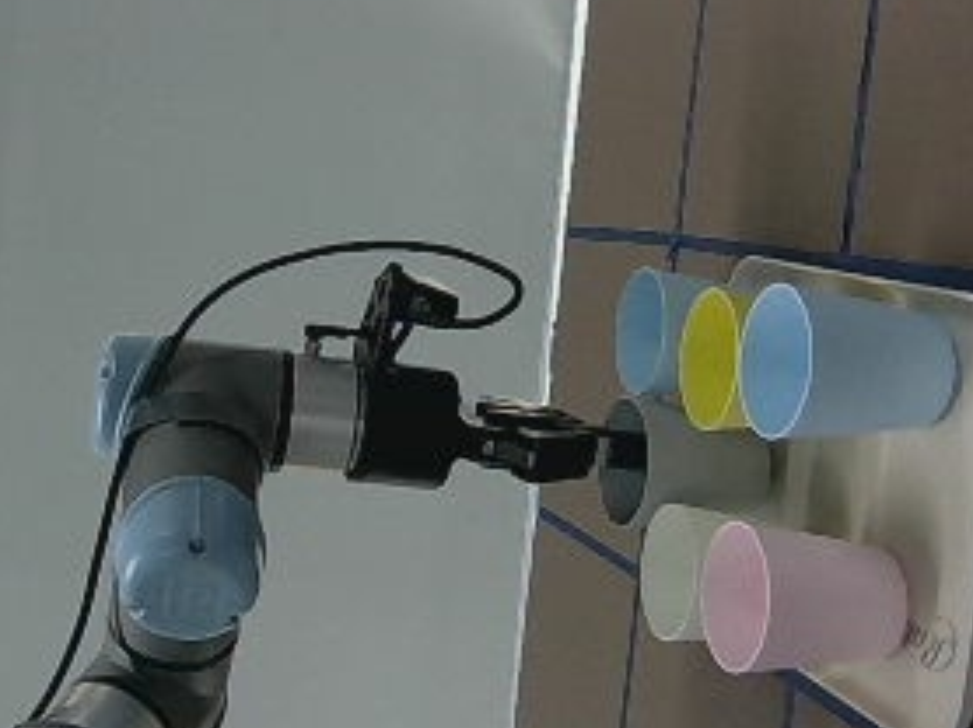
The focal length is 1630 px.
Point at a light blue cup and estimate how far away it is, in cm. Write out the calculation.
Location: (827, 362)
Edges: (743, 362), (957, 362)
Apparent size = 957 - 743 = 214 px
Actual size ≈ 10.0 cm
Distance = focal length * actual size / apparent size = 1630 * 10.0 / 214 = 76.2 cm
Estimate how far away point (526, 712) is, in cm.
137.3
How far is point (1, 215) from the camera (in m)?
2.470
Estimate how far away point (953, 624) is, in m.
0.773
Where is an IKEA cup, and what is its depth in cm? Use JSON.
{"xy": [680, 530], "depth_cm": 90.7}
